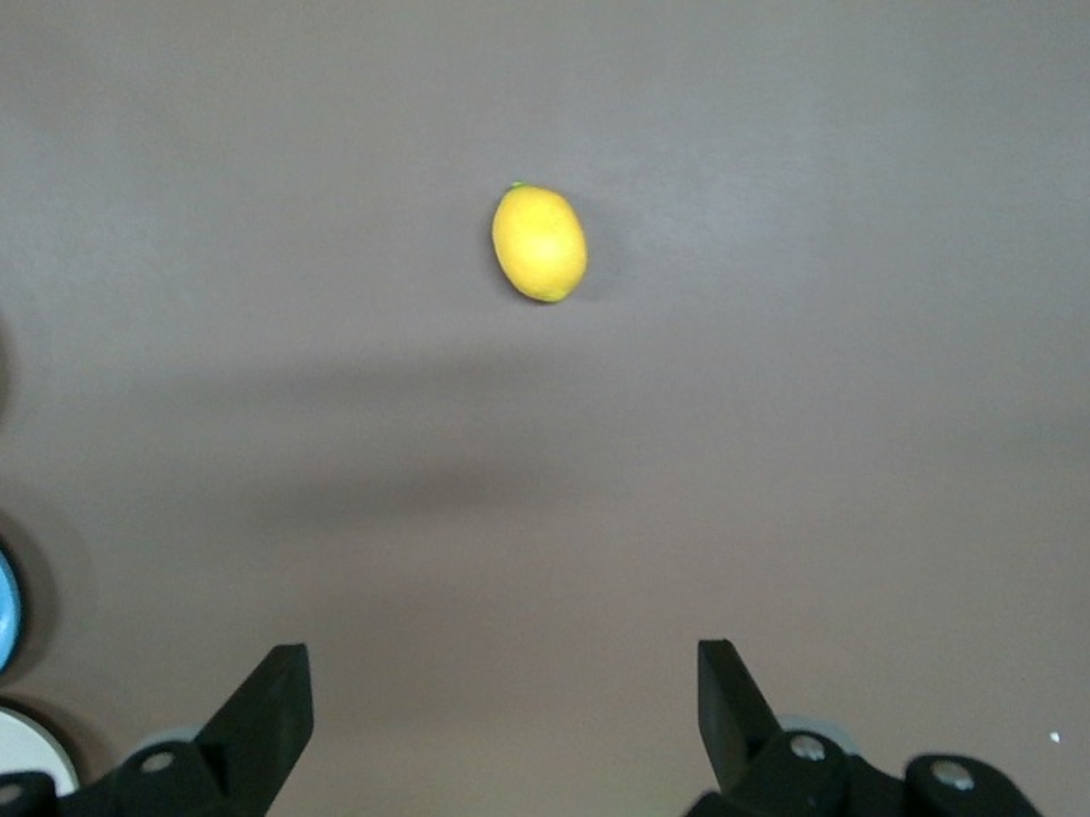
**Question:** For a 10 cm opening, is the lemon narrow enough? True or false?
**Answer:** True.

